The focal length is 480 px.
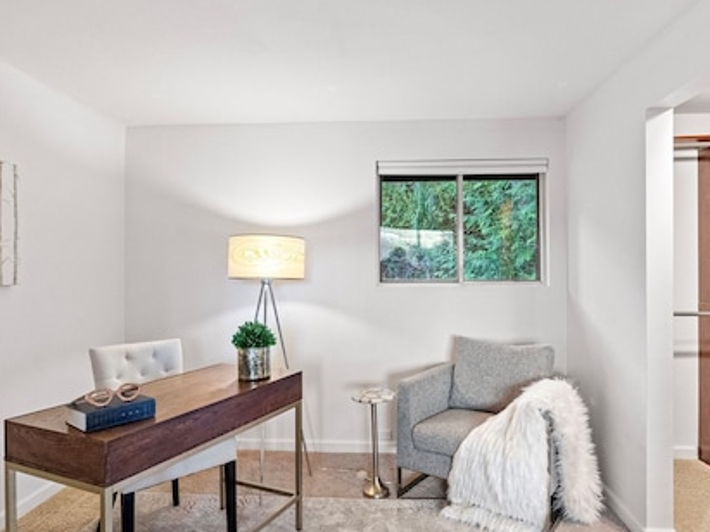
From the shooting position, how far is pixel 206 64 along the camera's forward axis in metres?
2.55

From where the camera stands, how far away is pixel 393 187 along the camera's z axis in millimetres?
3715

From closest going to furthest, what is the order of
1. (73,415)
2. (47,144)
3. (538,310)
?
(73,415)
(47,144)
(538,310)

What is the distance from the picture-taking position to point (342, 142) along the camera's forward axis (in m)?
3.59

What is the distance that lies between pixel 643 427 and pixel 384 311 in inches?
69.6

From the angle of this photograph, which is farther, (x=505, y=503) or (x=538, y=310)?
(x=538, y=310)

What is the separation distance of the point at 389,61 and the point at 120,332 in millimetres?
2748

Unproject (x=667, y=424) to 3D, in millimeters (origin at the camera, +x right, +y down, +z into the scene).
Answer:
(1525, 770, 2331)

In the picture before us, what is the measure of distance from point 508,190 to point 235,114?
2081 mm

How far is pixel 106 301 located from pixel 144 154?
1148 millimetres

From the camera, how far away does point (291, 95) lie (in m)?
3.02

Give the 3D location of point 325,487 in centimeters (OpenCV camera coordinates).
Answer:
(-18, 138, 299)

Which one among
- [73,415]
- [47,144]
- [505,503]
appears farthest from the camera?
[47,144]

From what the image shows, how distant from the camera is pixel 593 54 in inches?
95.2

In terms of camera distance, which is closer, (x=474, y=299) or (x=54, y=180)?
(x=54, y=180)

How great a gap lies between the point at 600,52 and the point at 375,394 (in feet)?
7.39

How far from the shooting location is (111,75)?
2.70 meters

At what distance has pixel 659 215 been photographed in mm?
2344

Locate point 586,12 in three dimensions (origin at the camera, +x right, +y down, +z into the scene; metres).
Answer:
(0.97, -1.06, 2.02)

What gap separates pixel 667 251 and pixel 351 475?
2277mm

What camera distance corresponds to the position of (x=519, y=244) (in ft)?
11.9

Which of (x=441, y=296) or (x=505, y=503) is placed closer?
(x=505, y=503)

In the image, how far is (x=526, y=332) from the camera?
3487 millimetres
